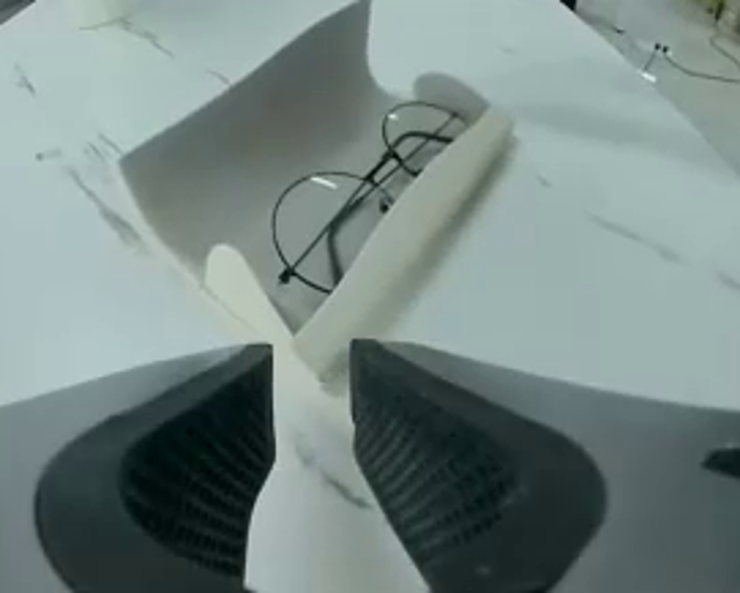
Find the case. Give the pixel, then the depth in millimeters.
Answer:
(249, 138), 173 millimeters

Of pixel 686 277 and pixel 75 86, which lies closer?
pixel 686 277

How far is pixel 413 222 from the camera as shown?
177 millimetres

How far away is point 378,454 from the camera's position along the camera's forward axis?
0.357 feet

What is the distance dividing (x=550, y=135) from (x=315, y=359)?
179 mm

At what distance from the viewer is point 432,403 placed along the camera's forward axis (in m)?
0.09

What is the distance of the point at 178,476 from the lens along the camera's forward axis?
7.7 cm

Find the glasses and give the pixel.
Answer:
[359,200]

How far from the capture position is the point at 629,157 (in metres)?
0.21

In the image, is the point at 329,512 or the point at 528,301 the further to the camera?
the point at 528,301

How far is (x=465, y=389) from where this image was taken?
0.09 meters

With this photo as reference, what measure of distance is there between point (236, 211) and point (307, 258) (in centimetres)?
4.2

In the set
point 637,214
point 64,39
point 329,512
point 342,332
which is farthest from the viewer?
point 64,39

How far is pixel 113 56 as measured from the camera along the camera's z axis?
0.886 feet

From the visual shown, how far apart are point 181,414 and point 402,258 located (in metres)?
0.12

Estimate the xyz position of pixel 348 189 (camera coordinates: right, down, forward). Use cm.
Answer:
(-1.0, -4.9, 18.8)

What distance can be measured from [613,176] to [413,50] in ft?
0.55

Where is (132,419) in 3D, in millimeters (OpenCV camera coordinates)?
(-42, 25, 71)

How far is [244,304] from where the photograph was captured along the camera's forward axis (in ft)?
0.49
